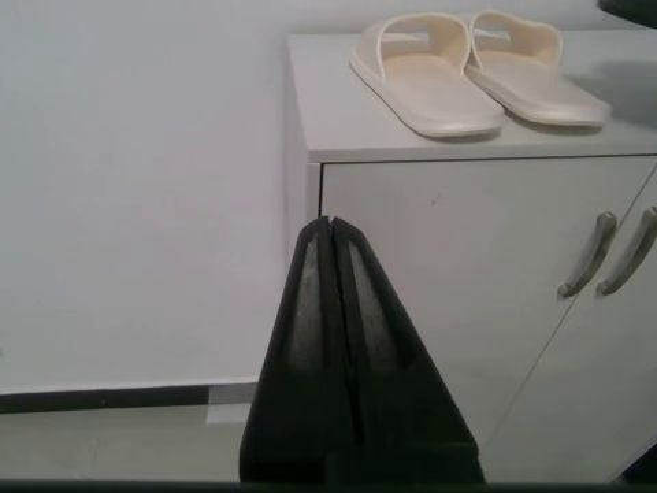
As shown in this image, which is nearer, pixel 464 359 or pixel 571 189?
pixel 571 189

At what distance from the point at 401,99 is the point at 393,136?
0.03 meters

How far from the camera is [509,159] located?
315mm

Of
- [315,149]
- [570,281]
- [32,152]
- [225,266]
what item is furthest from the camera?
[225,266]

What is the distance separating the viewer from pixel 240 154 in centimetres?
55.6

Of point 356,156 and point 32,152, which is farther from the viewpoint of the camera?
point 32,152

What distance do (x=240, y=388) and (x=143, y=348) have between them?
0.20 meters

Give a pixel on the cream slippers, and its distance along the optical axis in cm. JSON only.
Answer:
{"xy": [474, 69], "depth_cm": 34.4}

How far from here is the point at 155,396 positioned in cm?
81.9

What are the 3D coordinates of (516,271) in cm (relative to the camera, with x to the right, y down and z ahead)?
(15.8, 2.1, 38.9)

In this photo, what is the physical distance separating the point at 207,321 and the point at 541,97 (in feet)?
1.92

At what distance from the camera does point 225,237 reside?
0.63 meters

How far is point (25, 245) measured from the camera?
1.927 ft

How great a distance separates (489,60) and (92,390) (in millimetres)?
818

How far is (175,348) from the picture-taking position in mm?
756

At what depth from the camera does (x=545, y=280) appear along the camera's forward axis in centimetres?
39.8

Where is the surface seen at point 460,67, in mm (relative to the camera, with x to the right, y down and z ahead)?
(97, -133, 340)

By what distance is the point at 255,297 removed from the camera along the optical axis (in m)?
0.70
